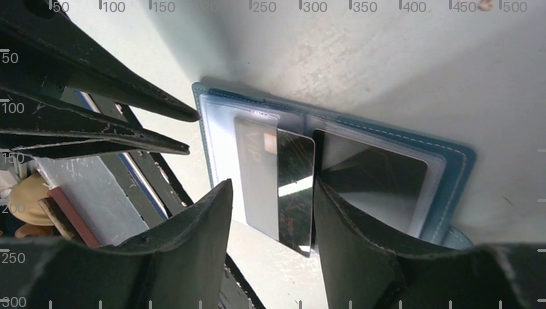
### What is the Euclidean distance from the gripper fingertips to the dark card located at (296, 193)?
17mm

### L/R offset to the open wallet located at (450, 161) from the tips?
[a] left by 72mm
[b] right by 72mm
b

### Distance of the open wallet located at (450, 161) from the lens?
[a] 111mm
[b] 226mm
a

